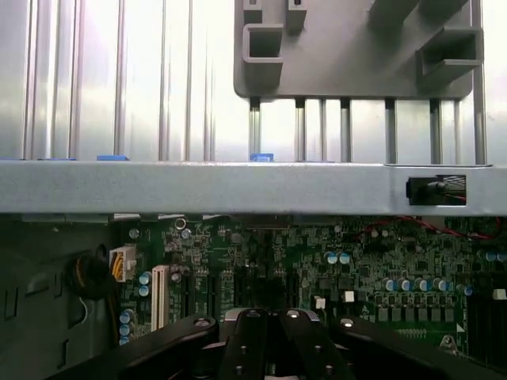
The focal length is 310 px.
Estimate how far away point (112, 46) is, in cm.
27.7
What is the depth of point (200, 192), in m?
0.10
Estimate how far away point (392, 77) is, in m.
0.27
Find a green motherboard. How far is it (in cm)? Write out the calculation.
Position in the image: (397, 273)
Edge pixels: (135, 273), (471, 287)
Size in pixels = sqrt((471 - 135)**2 + (287 - 273)**2) = 336 px
Actual size ~ 26.6 cm
Distance from the camera = focal length * actual size / size in pixels = 310 * 26.6 / 336 = 24.5 cm
